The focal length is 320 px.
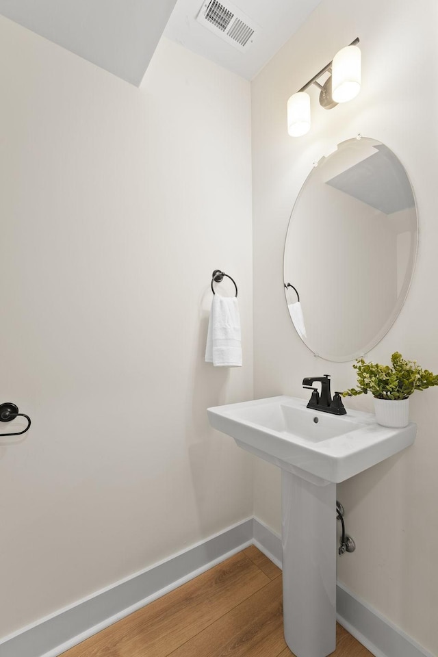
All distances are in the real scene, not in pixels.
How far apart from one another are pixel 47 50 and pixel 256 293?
4.45ft

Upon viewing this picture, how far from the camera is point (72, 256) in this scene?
1265 millimetres

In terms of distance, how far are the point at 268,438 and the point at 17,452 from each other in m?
0.90

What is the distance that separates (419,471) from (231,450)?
91 centimetres

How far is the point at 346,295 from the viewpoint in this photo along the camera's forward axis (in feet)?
4.32

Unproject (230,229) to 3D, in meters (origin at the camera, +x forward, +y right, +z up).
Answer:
(1.74, 0.07, 0.54)

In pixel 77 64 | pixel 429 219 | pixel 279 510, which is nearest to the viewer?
pixel 429 219

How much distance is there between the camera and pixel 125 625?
4.28 ft

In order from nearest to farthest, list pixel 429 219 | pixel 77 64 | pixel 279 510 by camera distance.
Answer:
pixel 429 219, pixel 77 64, pixel 279 510

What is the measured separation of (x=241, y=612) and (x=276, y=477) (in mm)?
562

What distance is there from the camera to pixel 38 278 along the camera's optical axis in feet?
3.92

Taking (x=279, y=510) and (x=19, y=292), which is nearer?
(x=19, y=292)

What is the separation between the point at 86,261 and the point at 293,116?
1100 mm

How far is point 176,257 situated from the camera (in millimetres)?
1535

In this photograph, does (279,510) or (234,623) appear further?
(279,510)

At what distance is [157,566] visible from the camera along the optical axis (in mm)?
1442

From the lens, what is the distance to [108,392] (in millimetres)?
1347

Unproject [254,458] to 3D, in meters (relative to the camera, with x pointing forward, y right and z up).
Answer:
(1.82, 0.20, -0.74)

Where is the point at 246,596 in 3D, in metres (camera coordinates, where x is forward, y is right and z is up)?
(1.43, 0.12, -1.19)

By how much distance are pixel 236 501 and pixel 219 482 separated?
179mm

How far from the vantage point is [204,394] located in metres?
1.63

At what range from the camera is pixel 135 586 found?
4.53ft
